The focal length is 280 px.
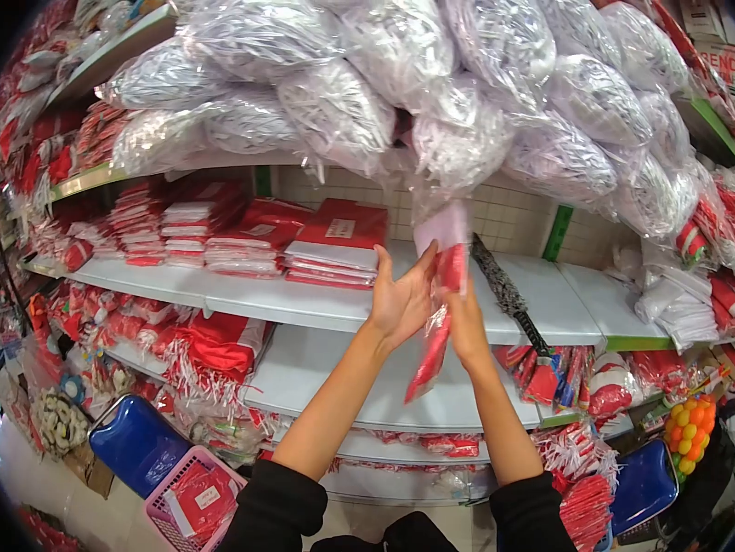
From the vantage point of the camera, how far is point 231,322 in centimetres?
74.5

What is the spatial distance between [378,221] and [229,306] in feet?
1.278

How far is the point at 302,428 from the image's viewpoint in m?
0.286

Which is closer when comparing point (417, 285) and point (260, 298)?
point (417, 285)

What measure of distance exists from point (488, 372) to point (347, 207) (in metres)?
0.549

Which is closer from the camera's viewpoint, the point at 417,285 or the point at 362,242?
the point at 417,285

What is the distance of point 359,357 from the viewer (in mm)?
333

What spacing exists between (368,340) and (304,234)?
342mm

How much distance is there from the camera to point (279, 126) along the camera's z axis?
255 mm

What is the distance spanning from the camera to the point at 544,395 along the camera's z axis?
659mm

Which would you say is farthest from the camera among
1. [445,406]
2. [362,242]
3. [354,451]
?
[354,451]

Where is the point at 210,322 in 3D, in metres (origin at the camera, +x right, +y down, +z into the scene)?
(-0.444, 0.130, 0.702)

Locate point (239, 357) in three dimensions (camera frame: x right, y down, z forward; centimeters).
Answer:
(-34.3, 21.3, 67.5)

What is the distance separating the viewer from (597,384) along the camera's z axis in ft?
2.000

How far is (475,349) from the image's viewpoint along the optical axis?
31.4 cm

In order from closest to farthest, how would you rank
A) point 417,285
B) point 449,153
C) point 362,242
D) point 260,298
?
point 449,153, point 417,285, point 260,298, point 362,242

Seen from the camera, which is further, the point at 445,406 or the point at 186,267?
the point at 445,406

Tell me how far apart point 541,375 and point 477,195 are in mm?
543

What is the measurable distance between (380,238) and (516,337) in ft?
1.166

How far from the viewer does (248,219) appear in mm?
709

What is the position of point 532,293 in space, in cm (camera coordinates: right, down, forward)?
(40.8, 4.4, 61.4)

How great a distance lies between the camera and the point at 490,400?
0.995 feet

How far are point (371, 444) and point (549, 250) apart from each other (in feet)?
3.019
